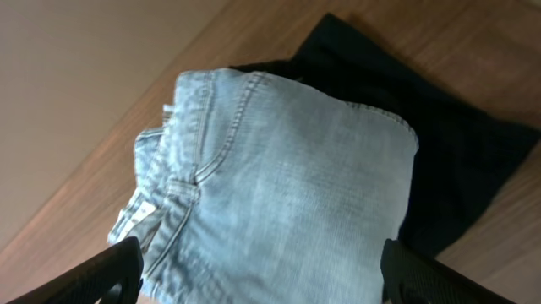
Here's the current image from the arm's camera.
left or right from the jaws to the black garment seen at 476,147: Right
the black garment seen at 476,147 approach depth from the fingertips: 13.4 cm
